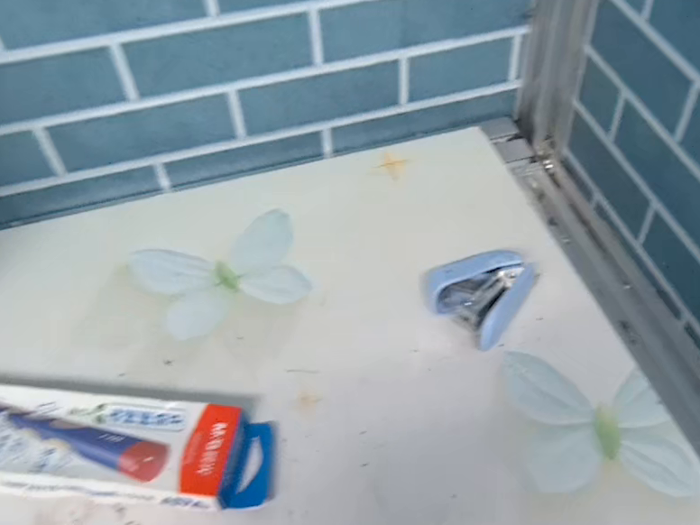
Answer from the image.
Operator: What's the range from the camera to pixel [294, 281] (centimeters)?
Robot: around 39.2 centimeters
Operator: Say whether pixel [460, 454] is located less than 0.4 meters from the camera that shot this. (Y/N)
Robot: Y
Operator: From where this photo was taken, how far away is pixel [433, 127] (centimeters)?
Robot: around 52.2 centimeters
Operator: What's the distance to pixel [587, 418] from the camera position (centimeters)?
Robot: around 31.1 centimeters
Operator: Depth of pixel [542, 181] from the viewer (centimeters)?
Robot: around 47.2 centimeters
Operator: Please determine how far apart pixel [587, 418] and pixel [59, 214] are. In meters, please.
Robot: around 0.388 meters
